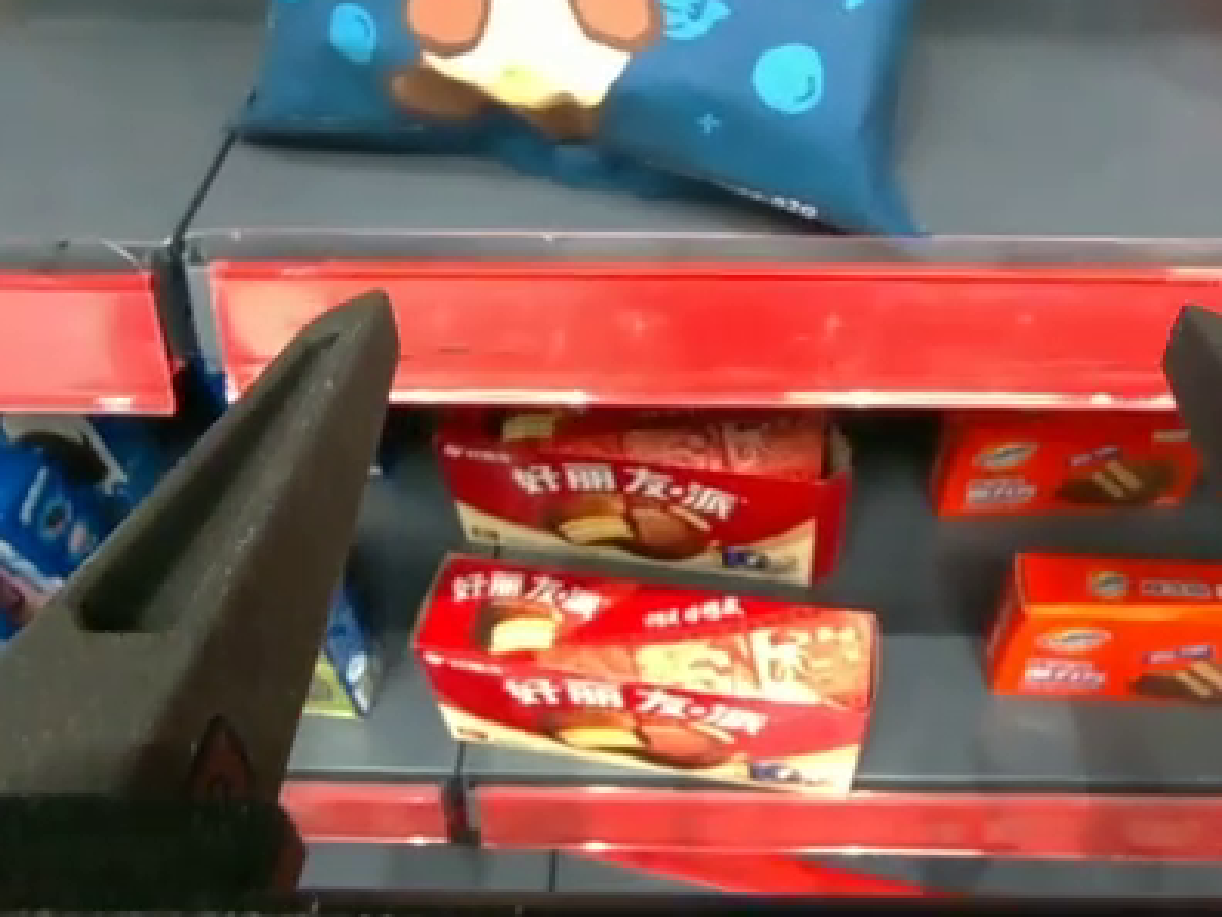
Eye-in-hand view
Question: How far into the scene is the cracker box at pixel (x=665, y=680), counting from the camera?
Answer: 19.3 in

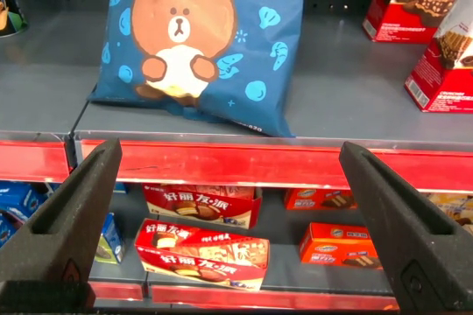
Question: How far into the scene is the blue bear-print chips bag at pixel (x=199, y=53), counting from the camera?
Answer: 8.2 in

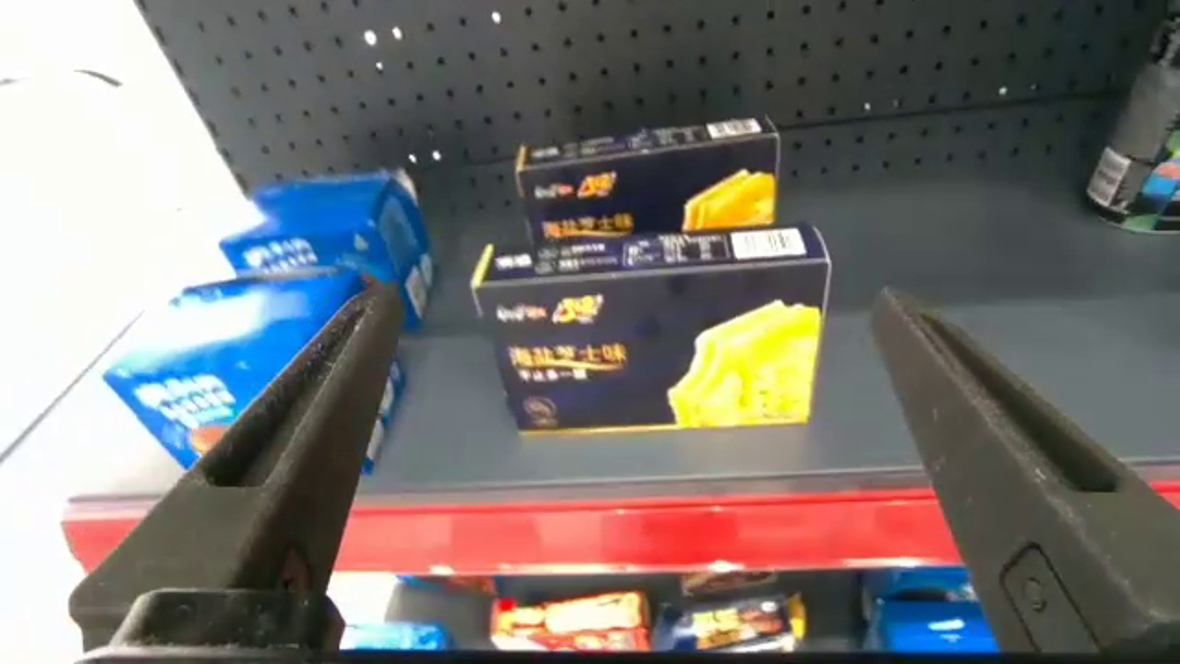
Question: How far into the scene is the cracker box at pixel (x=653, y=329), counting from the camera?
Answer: 11.5 in

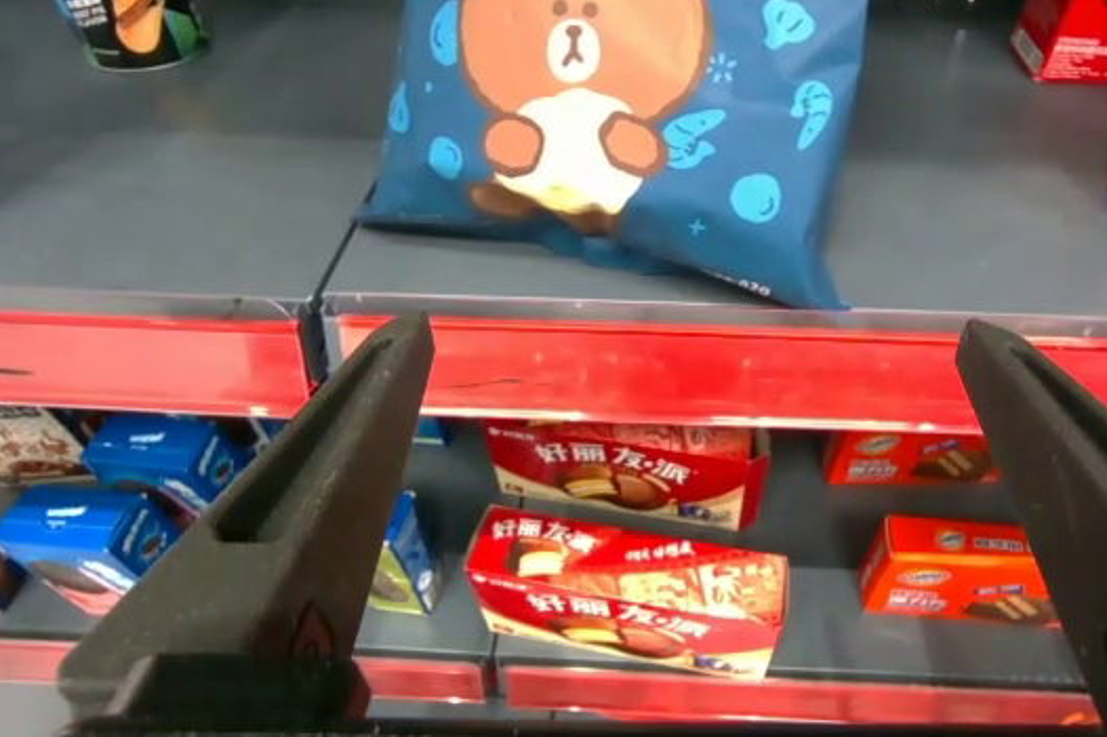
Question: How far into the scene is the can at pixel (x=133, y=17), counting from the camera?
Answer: 14.4 in

